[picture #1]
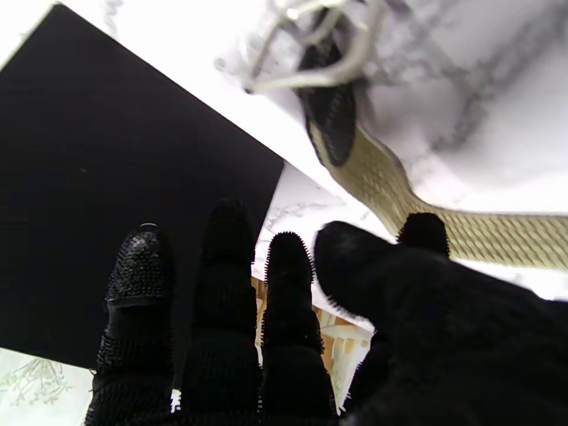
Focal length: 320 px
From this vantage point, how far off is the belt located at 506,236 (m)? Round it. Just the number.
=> 0.18
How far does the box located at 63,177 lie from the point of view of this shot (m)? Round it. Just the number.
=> 0.14
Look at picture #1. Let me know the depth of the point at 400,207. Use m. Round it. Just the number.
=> 0.18
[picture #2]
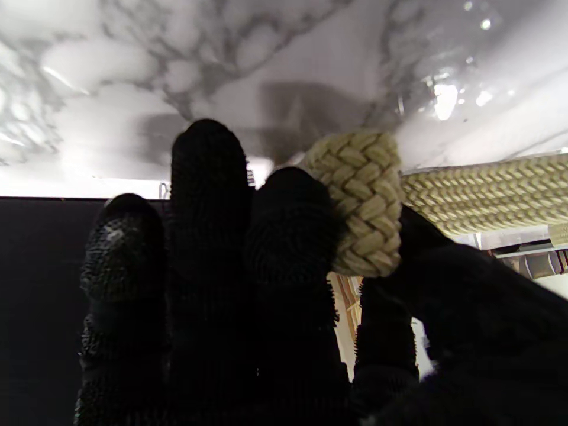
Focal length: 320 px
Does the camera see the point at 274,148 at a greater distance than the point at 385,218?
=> yes
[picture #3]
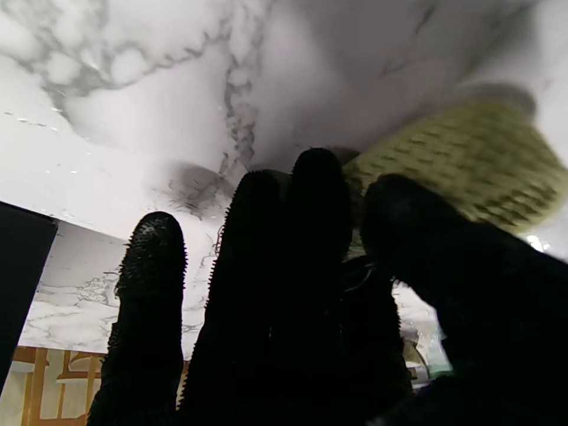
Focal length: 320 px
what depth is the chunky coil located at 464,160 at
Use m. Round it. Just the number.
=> 0.09
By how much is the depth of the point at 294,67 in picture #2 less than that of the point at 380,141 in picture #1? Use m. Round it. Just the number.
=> 0.10
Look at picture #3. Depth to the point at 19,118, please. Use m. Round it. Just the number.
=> 0.10
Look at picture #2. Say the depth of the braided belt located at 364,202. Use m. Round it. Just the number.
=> 0.08
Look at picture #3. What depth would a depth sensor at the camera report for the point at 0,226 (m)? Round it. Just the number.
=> 0.13
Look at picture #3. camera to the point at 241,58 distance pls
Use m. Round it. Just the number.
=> 0.09
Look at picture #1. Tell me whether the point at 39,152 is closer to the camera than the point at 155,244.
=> no
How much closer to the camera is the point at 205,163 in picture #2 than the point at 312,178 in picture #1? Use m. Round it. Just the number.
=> 0.16
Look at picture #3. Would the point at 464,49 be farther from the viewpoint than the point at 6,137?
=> no
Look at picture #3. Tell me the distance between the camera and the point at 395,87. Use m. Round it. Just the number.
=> 0.10
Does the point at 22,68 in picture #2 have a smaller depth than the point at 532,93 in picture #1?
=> yes
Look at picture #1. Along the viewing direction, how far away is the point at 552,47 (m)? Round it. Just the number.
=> 0.10
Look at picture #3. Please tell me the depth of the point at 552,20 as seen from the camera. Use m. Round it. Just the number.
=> 0.08
